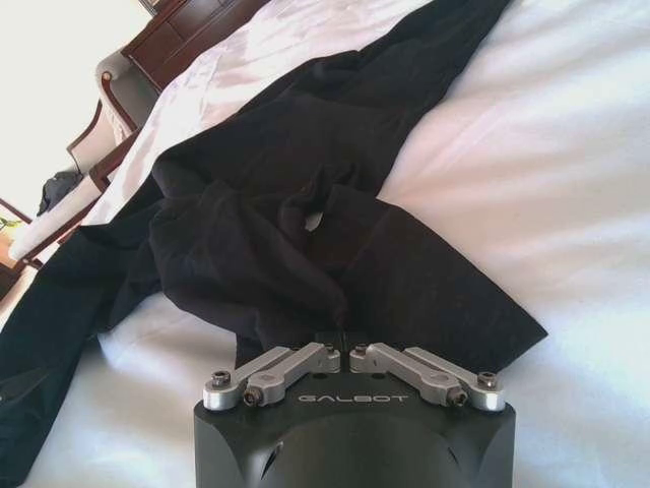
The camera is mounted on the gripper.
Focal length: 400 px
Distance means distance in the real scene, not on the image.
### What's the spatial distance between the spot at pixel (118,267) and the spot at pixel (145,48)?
Close to 288.3 centimeters.

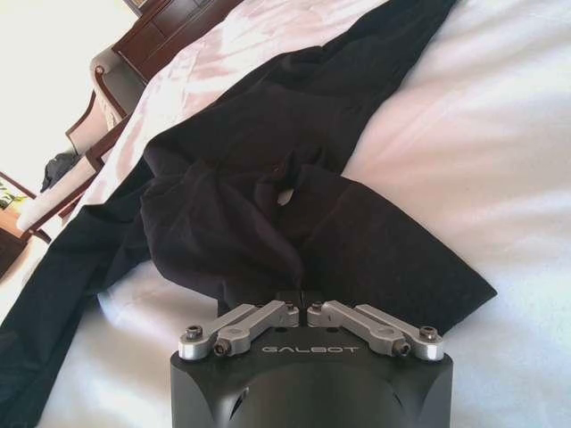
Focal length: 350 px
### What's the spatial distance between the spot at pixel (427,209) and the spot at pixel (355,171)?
Close to 7.7 centimeters.

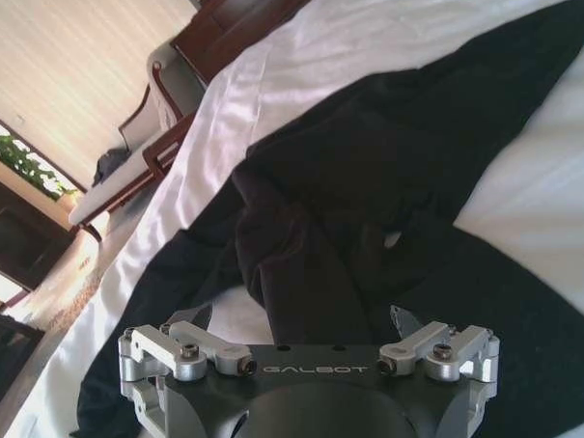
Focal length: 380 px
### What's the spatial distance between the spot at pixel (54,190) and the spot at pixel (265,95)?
Close to 504.6 centimeters.

